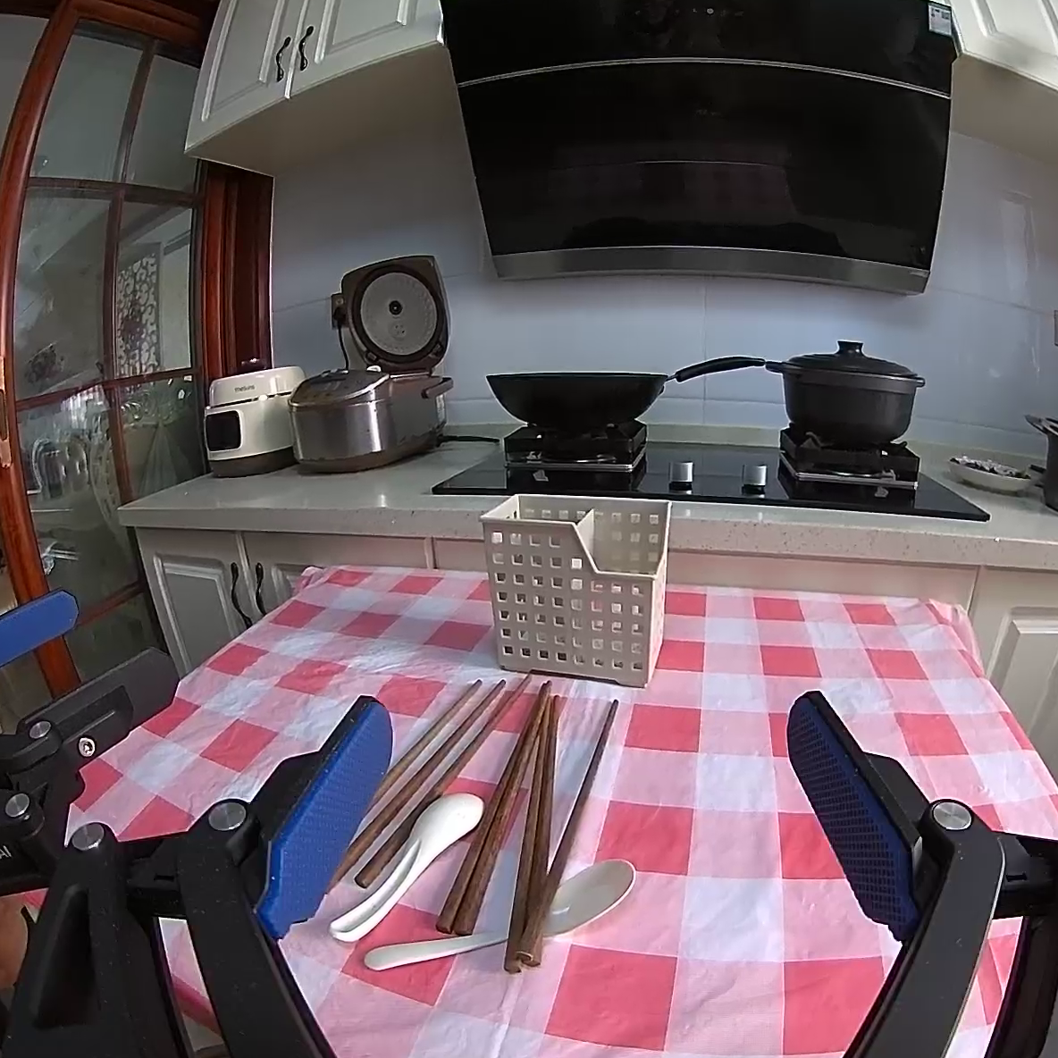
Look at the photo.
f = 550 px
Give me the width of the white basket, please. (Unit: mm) 147 millimeters
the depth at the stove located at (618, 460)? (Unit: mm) 856 millimeters
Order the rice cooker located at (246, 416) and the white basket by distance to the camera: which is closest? The white basket
